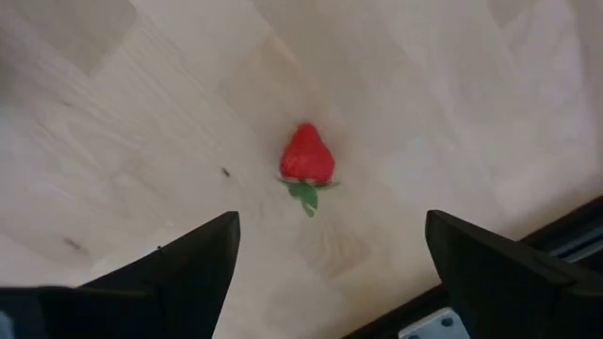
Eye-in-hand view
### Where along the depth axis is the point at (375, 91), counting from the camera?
Roughly 18.0 cm.

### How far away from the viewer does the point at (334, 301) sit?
The camera is 26.6 cm from the point at (334, 301).

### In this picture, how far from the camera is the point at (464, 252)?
I'd estimate 8.3 cm.

